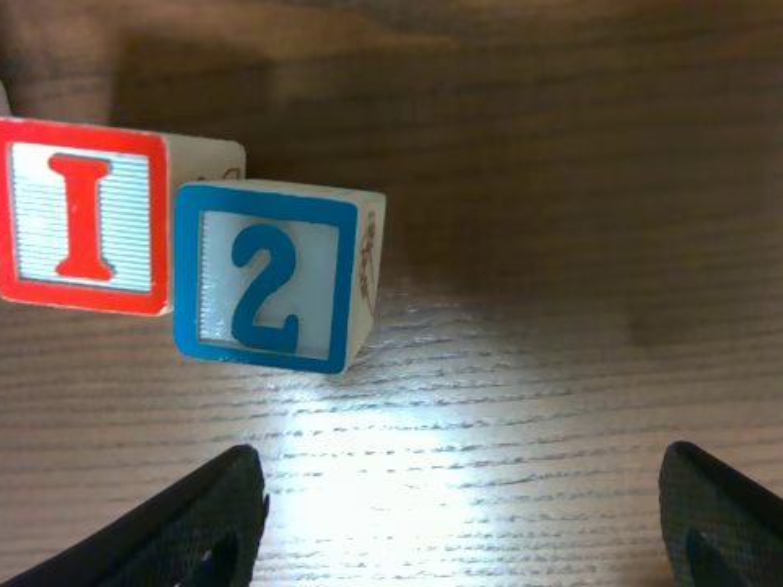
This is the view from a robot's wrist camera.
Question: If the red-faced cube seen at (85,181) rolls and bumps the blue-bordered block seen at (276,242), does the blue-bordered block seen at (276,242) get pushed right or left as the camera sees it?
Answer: right

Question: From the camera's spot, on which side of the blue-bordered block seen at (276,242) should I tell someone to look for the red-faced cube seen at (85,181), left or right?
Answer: left

